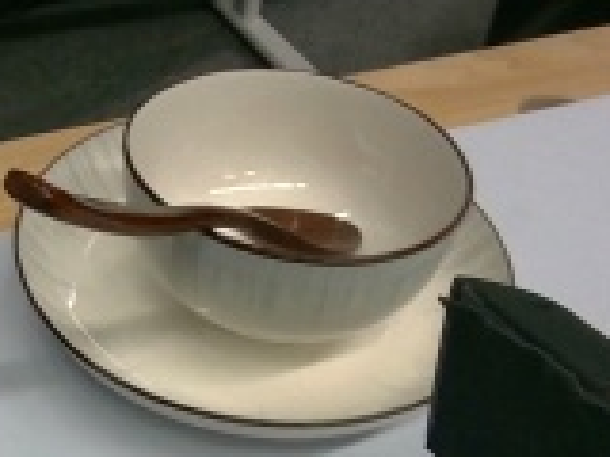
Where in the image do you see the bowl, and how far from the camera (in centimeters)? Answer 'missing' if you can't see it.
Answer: (299, 196), 33 cm
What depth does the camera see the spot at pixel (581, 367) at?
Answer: 8 cm
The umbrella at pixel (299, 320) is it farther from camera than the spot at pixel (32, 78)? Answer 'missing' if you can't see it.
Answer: missing
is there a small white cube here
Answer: no
